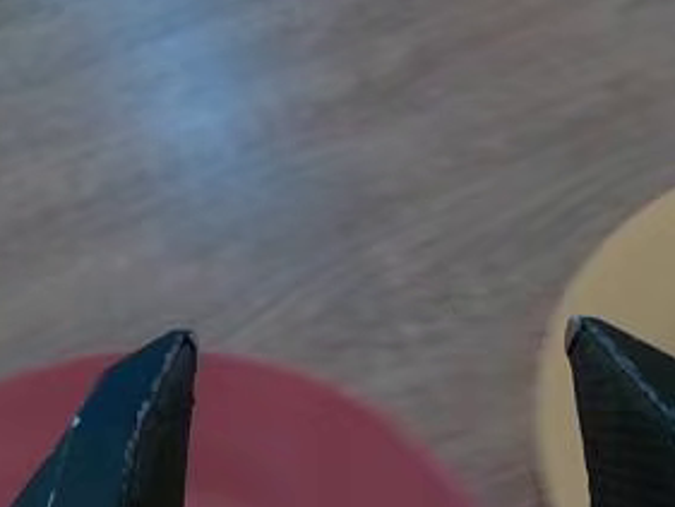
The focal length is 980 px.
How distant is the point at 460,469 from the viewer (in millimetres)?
245

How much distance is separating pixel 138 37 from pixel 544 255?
223 millimetres

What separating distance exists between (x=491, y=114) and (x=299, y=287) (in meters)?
0.103

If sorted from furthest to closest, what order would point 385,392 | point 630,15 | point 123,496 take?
1. point 630,15
2. point 385,392
3. point 123,496

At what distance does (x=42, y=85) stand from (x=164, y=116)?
6.8 centimetres

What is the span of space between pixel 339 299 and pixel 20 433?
0.098 metres

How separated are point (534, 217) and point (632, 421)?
0.223 meters

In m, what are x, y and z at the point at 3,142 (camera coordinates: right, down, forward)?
(-0.133, -0.044, 0.390)

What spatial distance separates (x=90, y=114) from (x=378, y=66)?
11.7 centimetres

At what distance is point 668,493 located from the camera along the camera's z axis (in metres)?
0.083

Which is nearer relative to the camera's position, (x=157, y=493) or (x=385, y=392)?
(x=157, y=493)

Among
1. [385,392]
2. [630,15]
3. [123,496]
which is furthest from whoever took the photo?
[630,15]

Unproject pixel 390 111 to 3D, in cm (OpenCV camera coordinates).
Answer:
(1.9, -5.2, 36.5)

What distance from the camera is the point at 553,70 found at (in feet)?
1.207

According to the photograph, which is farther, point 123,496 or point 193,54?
point 193,54

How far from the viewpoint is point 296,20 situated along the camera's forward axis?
1.390 ft

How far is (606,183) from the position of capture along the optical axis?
319 mm

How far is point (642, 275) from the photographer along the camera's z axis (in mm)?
272

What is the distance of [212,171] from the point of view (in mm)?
354

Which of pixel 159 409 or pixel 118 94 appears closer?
pixel 159 409

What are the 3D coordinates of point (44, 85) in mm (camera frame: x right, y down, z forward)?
(-125, -71, 417)

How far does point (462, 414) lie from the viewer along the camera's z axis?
0.259 metres

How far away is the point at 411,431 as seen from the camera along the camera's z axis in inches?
10.12
